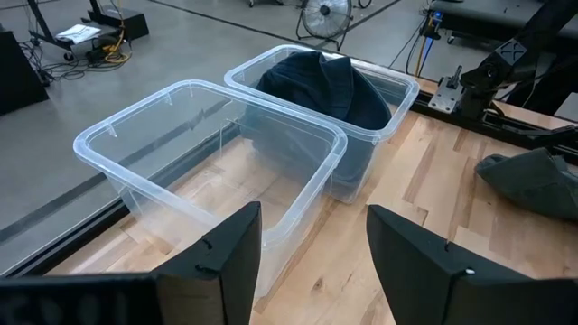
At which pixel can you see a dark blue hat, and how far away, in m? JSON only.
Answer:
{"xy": [321, 86], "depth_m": 0.463}

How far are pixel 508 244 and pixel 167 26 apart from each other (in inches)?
152.15

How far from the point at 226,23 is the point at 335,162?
381.0 cm

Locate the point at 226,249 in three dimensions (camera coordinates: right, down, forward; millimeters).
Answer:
(-15, 20, 69)

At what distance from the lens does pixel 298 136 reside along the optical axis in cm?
39.6

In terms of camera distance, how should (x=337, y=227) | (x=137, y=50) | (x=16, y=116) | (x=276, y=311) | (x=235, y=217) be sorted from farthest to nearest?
(x=137, y=50), (x=16, y=116), (x=337, y=227), (x=276, y=311), (x=235, y=217)

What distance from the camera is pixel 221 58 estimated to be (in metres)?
2.825

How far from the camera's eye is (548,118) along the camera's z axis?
67.0 centimetres

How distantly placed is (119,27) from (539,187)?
349.9 centimetres

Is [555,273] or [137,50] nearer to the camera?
[555,273]

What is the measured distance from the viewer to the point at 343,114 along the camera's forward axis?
473mm

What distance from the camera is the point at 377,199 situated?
1.518ft

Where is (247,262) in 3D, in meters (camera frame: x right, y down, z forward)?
(-0.012, 0.027, 0.081)

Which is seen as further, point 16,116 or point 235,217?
point 16,116

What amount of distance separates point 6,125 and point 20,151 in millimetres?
357

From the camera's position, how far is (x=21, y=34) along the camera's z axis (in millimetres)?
2659

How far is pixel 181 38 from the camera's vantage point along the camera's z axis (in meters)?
3.140

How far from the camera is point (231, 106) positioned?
41.6 cm
